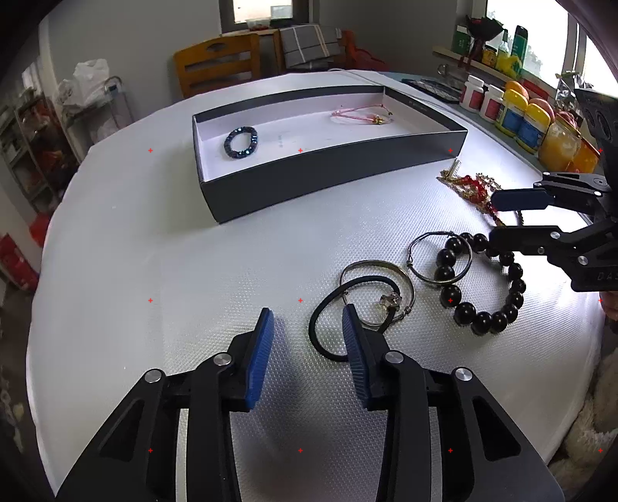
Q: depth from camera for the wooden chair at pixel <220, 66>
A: 31.8 in
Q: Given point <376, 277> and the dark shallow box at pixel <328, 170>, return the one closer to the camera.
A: point <376, 277>
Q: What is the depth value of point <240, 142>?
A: 9.7 in
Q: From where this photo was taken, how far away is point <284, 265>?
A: 6.1 in
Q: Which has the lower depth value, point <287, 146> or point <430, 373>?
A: point <430, 373>
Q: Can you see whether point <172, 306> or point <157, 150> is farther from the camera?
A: point <157, 150>
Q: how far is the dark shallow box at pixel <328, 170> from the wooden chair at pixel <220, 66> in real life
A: 44.5 in
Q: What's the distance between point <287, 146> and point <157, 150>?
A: 7.8 in
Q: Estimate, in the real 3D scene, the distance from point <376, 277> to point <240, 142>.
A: 8.5 in
